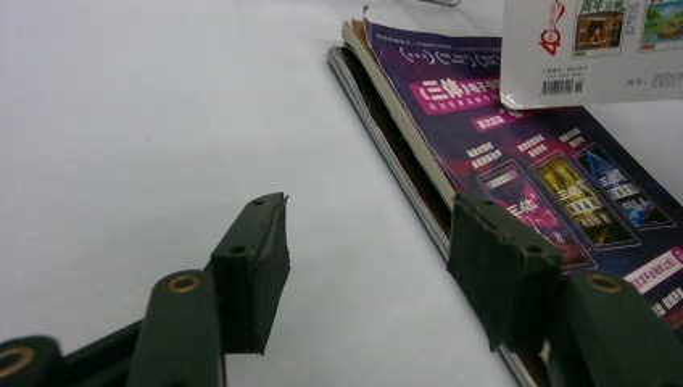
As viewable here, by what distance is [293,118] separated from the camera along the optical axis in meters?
0.196

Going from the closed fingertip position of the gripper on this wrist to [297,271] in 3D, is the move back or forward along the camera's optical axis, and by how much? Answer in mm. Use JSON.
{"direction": "forward", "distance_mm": 33}

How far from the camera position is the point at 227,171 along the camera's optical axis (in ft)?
0.534

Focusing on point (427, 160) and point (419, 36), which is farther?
point (419, 36)

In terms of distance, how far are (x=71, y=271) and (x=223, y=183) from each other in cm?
6.4

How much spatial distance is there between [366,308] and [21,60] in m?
0.193

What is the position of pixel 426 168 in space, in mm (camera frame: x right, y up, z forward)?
(44, 13, 182)

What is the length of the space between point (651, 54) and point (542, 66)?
59mm

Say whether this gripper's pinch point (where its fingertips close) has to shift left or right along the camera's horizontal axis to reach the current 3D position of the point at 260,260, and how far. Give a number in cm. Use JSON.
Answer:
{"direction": "left", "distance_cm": 2.6}

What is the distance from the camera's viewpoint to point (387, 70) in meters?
0.200

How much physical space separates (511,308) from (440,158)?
11.7cm

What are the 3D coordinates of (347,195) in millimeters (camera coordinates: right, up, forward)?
(3, -1, 178)

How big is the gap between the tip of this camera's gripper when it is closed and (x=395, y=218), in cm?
6.9

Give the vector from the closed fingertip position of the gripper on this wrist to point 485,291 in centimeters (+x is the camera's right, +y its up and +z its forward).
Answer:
(2.5, -1.6, -3.1)

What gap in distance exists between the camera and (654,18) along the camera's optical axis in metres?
0.204

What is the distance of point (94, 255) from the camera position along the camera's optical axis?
12.5 cm

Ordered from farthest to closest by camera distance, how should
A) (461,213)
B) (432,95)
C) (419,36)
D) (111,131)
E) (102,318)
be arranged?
(419,36), (432,95), (111,131), (102,318), (461,213)

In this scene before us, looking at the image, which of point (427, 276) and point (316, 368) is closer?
point (316, 368)

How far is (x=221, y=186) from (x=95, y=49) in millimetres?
104

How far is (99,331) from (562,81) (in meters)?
0.275

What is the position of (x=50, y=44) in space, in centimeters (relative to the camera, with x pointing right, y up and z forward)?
(-14.3, 7.4, 17.1)

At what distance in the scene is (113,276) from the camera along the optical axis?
123mm

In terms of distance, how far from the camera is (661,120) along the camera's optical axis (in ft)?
1.243

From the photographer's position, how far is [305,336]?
13.3 cm

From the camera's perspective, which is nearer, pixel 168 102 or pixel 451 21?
pixel 168 102

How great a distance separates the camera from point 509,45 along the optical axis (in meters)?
0.223

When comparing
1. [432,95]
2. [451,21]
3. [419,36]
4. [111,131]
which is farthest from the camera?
[451,21]
